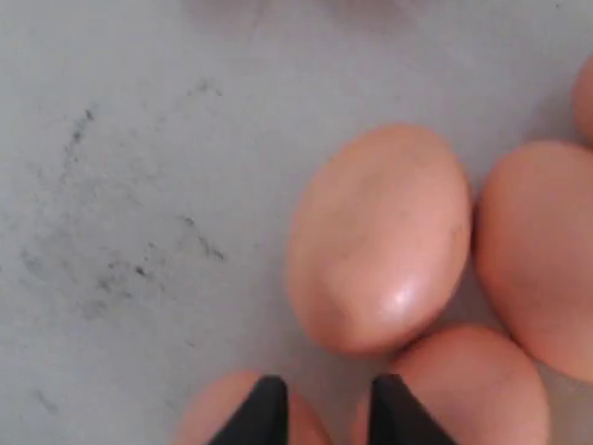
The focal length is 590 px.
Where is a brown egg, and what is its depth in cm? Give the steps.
Pixel: (381, 224)
Edges: (361, 352), (399, 125)
Size in pixels = √((399 - 361)² + (352 - 125)²) = 230 px
Physical size ≈ 5.3 cm
Distance from the camera = focal length × physical size / size in pixels = 590 × 5.3 / 230 = 13.6 cm
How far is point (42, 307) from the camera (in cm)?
17.6
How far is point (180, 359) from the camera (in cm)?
17.2
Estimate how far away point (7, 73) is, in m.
0.186
